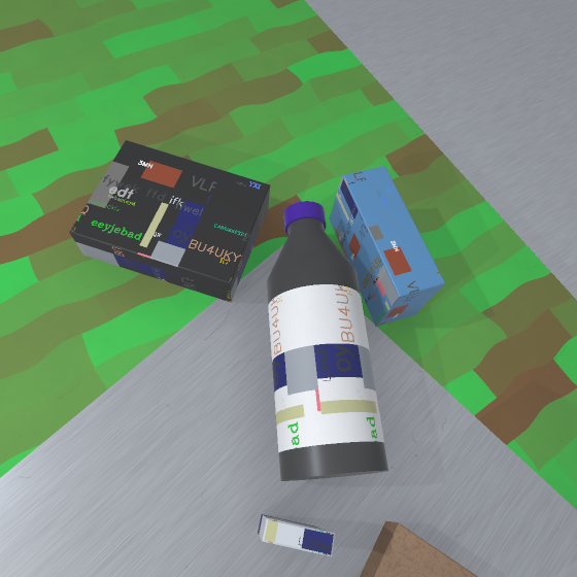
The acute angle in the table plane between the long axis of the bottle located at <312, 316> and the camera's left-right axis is 85°.
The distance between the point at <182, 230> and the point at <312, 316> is 11 cm.
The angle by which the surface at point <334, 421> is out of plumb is 85°.
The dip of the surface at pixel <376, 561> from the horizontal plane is 89°.
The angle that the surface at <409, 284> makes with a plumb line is 90°.
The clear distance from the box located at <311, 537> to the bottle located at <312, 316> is 2 cm.
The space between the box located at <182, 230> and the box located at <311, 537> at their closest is 14 cm.
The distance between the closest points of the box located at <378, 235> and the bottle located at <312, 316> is 1 cm.
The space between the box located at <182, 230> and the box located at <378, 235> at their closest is 5 cm.
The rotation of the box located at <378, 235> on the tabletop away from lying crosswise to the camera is 71°.
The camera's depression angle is 65°.
